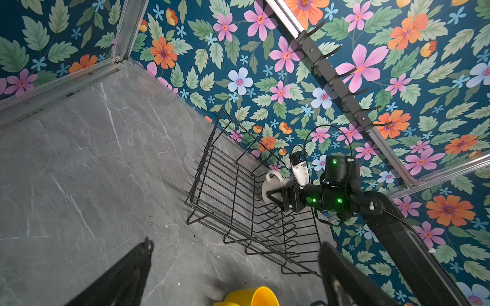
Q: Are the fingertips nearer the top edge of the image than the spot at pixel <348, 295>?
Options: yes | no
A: yes
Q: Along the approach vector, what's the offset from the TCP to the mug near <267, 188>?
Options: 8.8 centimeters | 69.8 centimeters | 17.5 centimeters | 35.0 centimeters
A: 35.0 centimeters
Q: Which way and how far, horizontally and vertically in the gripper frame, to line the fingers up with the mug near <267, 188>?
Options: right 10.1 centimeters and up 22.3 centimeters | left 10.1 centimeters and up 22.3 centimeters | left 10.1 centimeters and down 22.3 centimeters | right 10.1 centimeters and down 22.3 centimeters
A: right 10.1 centimeters and down 22.3 centimeters
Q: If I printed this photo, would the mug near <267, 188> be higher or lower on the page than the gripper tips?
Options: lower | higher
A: higher
